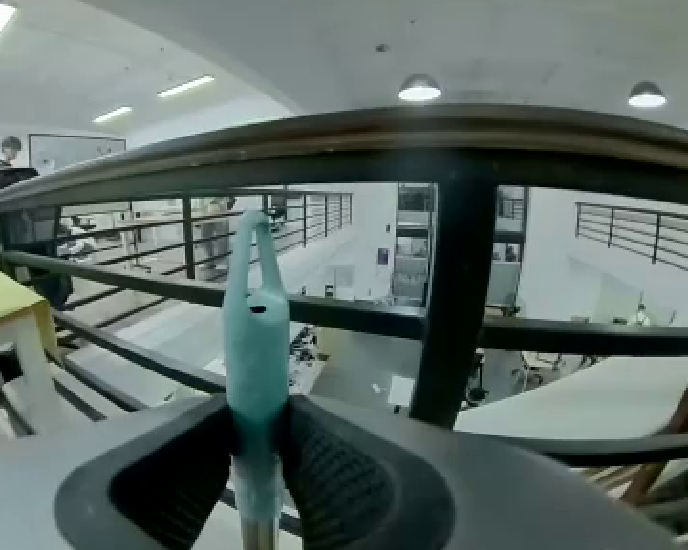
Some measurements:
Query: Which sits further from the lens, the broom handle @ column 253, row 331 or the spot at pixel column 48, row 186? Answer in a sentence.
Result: Of the spot at pixel column 48, row 186 and the broom handle @ column 253, row 331, the camera is farther from the spot at pixel column 48, row 186.
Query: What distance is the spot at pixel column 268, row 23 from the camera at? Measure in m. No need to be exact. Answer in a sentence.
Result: The camera sees the spot at pixel column 268, row 23 at a depth of 2.13 m.
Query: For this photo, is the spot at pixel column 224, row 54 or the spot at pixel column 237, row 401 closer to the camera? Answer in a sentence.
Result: Of the spot at pixel column 224, row 54 and the spot at pixel column 237, row 401, the one in front from the camera's view is the spot at pixel column 237, row 401.
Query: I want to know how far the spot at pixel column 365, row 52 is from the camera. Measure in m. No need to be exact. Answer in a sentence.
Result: In camera coordinates, the spot at pixel column 365, row 52 has a depth of 3.43 m.
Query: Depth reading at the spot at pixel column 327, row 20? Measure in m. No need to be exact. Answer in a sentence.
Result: Relative to the camera, the spot at pixel column 327, row 20 sits at a depth of 2.59 m.
